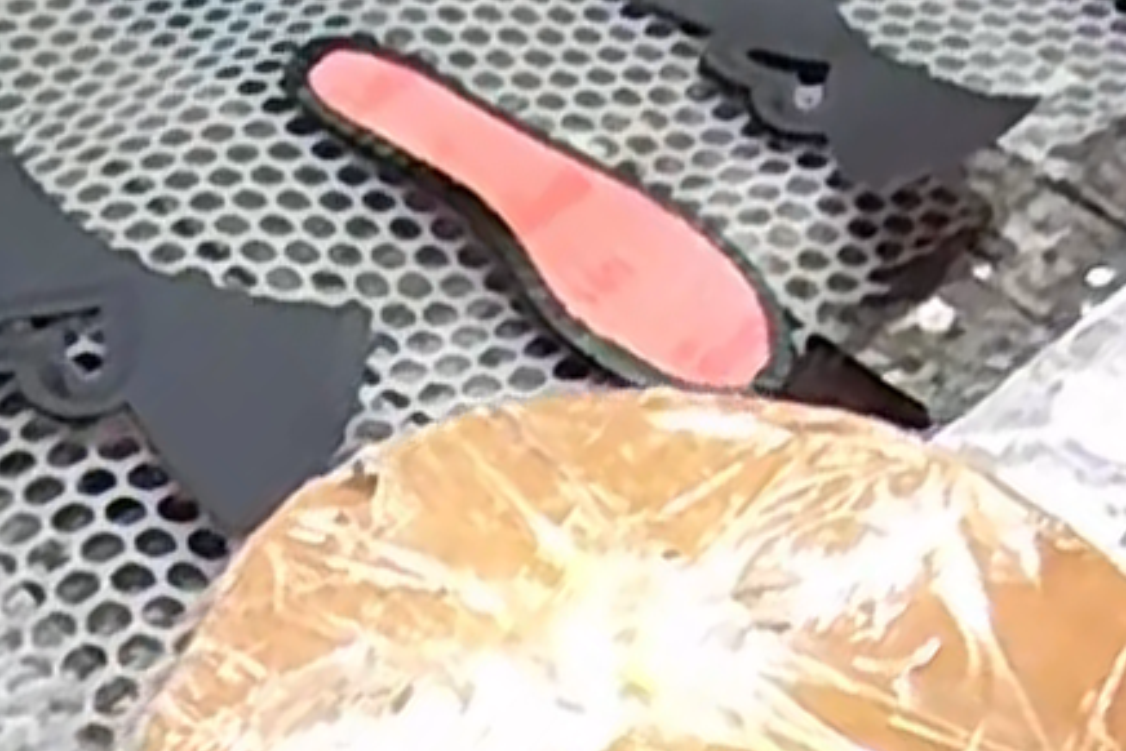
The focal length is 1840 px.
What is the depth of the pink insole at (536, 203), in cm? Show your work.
Endpoints: (301, 64), (774, 379)
Real size ≈ 20.2 cm
Size in pixels = sqrt((774 - 301)^2 + (379 - 64)^2) = 568 px
Distance from the camera = focal length * real size / size in pixels = 1840 * 20.2 / 568 = 65.4 cm
